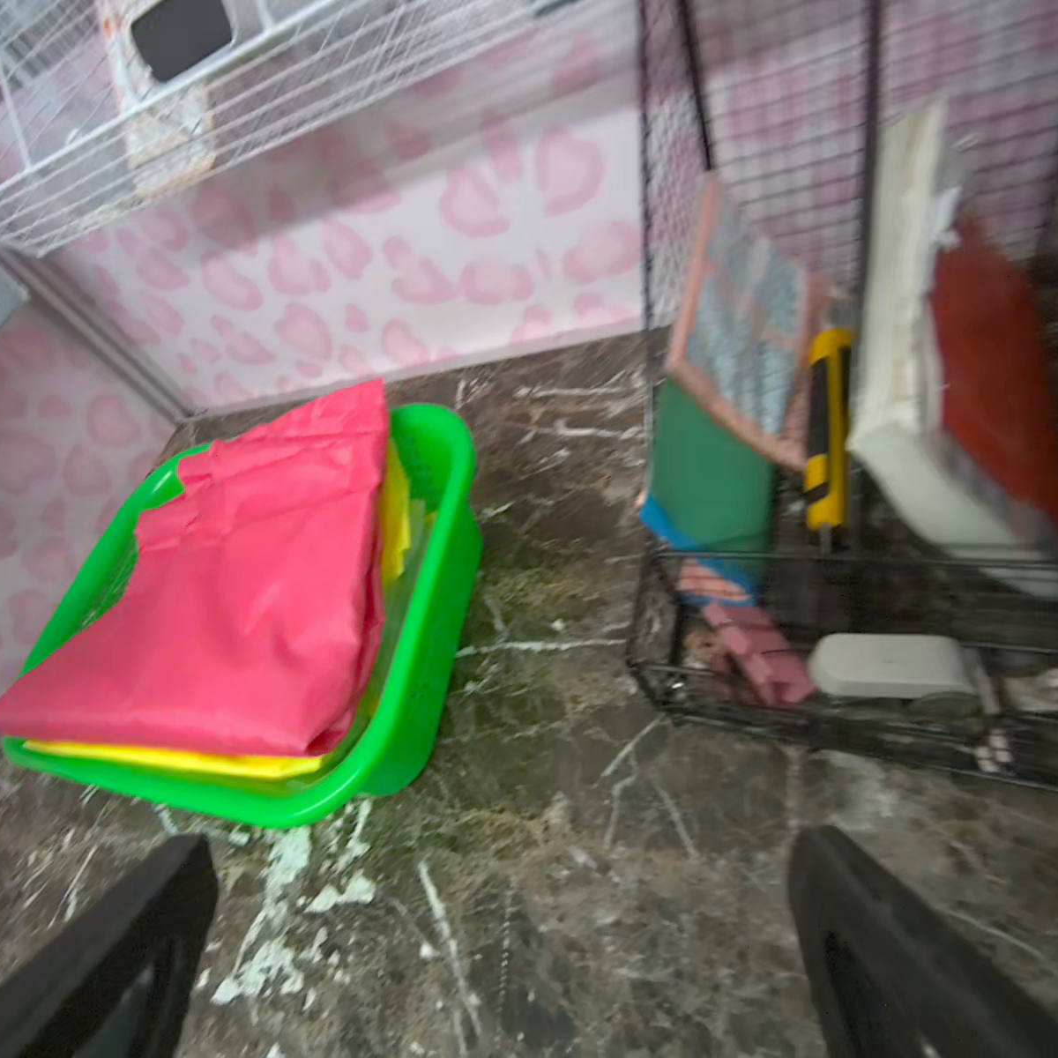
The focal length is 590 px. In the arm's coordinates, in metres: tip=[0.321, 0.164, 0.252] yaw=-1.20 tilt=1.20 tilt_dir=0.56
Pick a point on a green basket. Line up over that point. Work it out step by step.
Green basket: pixel (448, 563)
Where the gripper would land: (731, 995)
Offset right in the picture ≈ -0.100 m
Offset up in the picture ≈ 0.187 m
Picture right, in the arm's axes = (cos(yaw), sin(yaw)) = (cos(-1.20), sin(-1.20)) = (0.362, -0.932)
Picture up, in the arm's axes = (-sin(yaw), cos(yaw)) = (0.932, 0.362)
Move = offset right × picture right + offset up × picture up = -0.100 × (0.362, -0.932) + 0.187 × (0.932, 0.362) = (0.138, 0.161) m
New position = tip + move = (0.321, 0.164) + (0.138, 0.161) = (0.459, 0.325) m
Length of the move = √(0.138² + 0.161²) = 0.212 m
Lined up to begin with (within 0.02 m)? 0.212 ≥ 0.02, so no
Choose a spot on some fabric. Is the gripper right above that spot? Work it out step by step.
Fabric: pixel (225, 663)
Where the gripper would land: (731, 995)
Offset right in the picture ≈ -0.234 m
Offset up in the picture ≈ 0.144 m
Picture right, in the arm's axes = (cos(yaw), sin(yaw)) = (cos(-1.20), sin(-1.20)) = (0.362, -0.932)
Picture up, in the arm's axes = (-sin(yaw), cos(yaw)) = (0.932, 0.362)
Move = offset right × picture right + offset up × picture up = -0.234 × (0.362, -0.932) + 0.144 × (0.932, 0.362) = (0.049, 0.270) m
New position = tip + move = (0.321, 0.164) + (0.049, 0.270) = (0.370, 0.434) m
Length of the move = √(0.049² + 0.270²) = 0.274 m
Lined up (within 0.02 m)? 0.274 ≥ 0.02, so no
